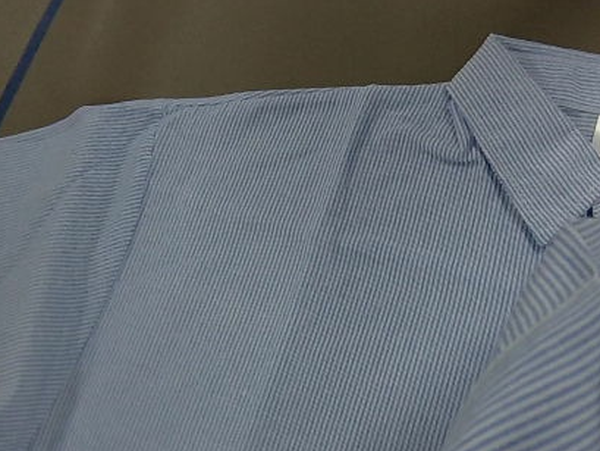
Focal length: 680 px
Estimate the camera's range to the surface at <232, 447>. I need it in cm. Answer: 35.1
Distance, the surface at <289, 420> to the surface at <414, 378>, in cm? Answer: 6.7
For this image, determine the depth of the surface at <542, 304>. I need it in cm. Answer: 18.8
